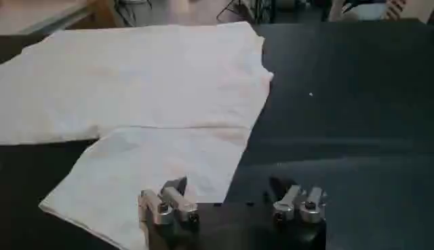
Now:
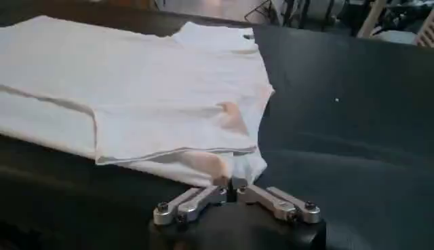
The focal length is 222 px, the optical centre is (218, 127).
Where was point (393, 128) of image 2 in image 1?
[380, 111]
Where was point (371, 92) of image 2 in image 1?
[349, 75]
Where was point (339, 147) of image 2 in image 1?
[325, 146]
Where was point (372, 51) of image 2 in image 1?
[344, 30]
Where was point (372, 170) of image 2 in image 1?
[365, 166]
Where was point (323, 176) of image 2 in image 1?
[311, 185]
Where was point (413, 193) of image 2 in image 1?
[415, 184]
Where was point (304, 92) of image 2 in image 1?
[279, 89]
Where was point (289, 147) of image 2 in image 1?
[270, 156]
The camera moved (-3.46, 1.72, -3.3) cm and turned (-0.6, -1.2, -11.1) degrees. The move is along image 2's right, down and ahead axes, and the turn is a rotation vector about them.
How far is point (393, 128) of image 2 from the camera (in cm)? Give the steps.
In image 1: (380, 111)
Lens distortion: small
Without the rotation = (380, 111) rotated by (0.6, 1.2, 11.1) degrees = (388, 141)
Shift in y = 141 − 128 = 13 px
Pixels from centre = 141 − 127 = 14 px
Depth = (focal length × move down − pixels from centre × move ahead) ÷ shift = (222 × 1.72 − 14 × (-3.3)) ÷ 13 = (381.84 − (-46.2)) ÷ 13 = 428.04 ÷ 13 = 32.9 cm
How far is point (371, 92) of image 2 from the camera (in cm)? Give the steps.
In image 1: (349, 75)
Lens distortion: small
Without the rotation = (349, 75) rotated by (0.6, 1.2, 11.1) degrees = (364, 99)
Shift in x = 364 − 371 = -7 px, too small to triangulate
Depth ≈ 39.6 cm
